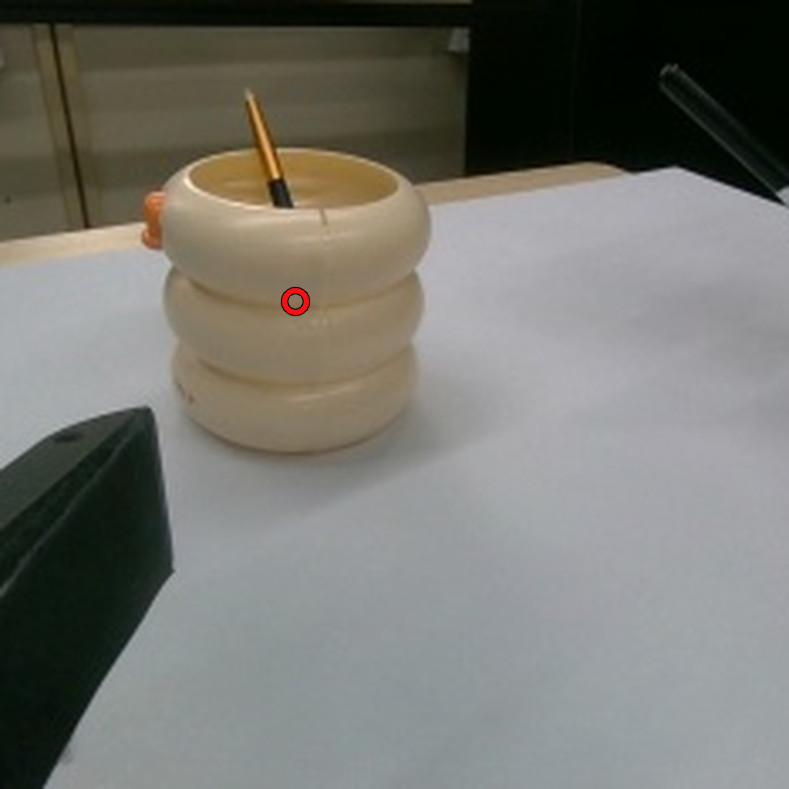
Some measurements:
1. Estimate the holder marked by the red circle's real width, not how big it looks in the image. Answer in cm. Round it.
10
